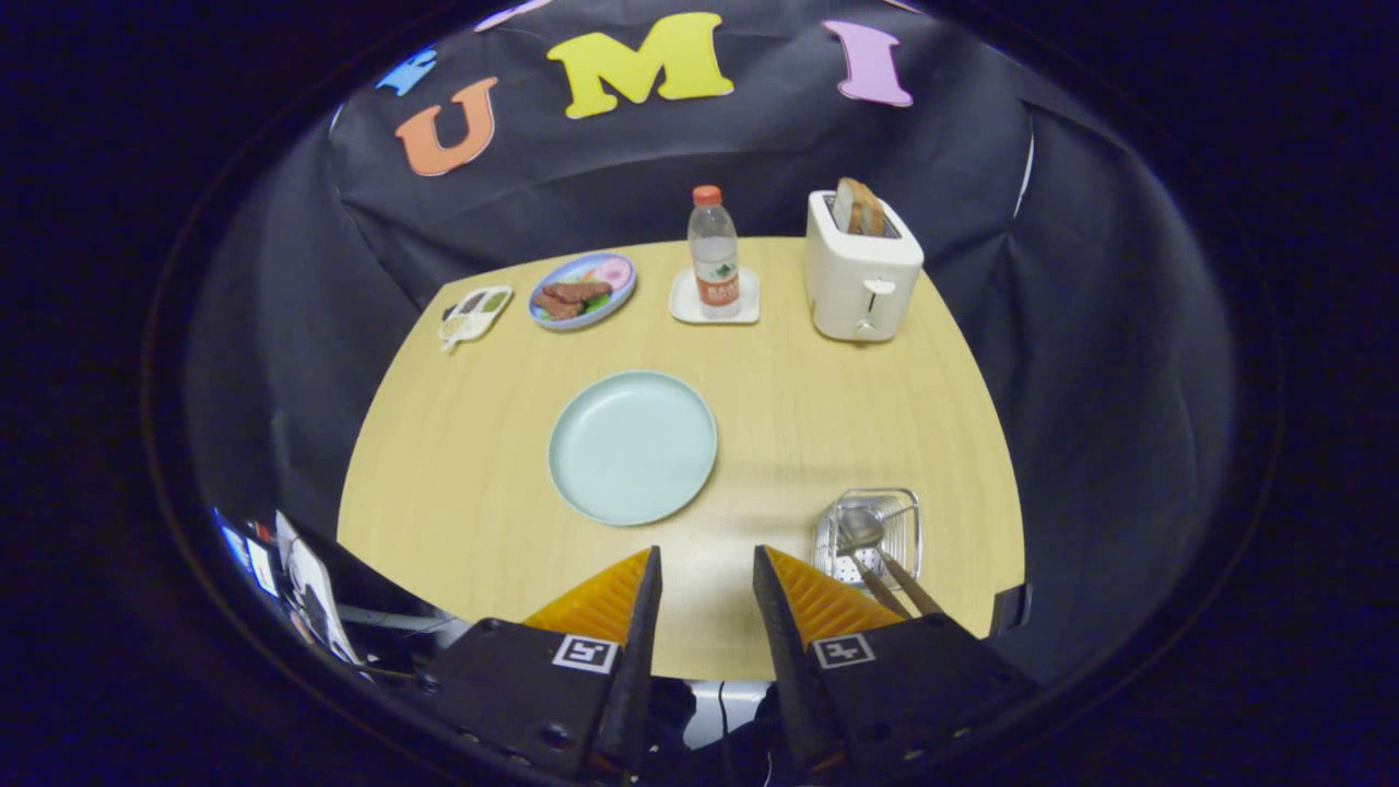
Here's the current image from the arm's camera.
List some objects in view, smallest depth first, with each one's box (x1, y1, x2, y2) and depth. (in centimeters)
- metal tongs: [835, 504, 943, 619], 32.4 cm
- white toaster: [804, 190, 924, 341], 37.8 cm
- plastic bottle: [687, 185, 739, 319], 38.2 cm
- light blue plate: [548, 371, 717, 526], 41.9 cm
- white square plate: [669, 267, 760, 324], 55.6 cm
- brown meat: [543, 281, 612, 304], 56.1 cm
- blue oval plate: [528, 252, 637, 331], 61.1 cm

